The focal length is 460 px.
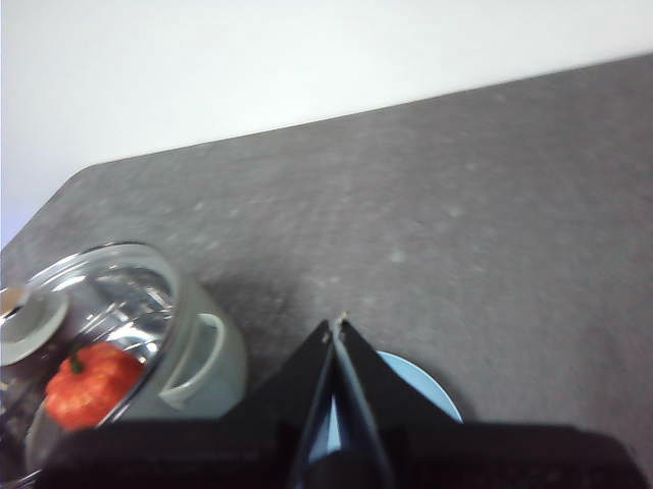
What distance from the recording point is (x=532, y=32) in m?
0.627

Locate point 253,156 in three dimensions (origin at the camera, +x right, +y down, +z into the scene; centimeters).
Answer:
(-13.8, -14.8, 78.1)

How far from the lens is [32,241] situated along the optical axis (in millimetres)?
833

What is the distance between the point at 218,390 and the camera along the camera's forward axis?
0.371 m

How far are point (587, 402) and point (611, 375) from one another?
3.0 centimetres

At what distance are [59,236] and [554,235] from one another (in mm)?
781

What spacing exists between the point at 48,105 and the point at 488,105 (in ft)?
2.671

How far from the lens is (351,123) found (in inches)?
29.33

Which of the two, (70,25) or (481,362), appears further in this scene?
(70,25)

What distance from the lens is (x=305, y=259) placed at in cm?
55.5

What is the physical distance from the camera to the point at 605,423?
32.7 centimetres

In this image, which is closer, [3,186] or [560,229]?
[560,229]

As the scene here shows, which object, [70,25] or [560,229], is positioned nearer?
[560,229]

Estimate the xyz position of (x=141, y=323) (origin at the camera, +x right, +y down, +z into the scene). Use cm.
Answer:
(-19.4, 8.1, 46.4)

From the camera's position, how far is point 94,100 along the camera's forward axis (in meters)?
0.868

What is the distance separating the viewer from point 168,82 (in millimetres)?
807

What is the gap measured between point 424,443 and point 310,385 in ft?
0.129
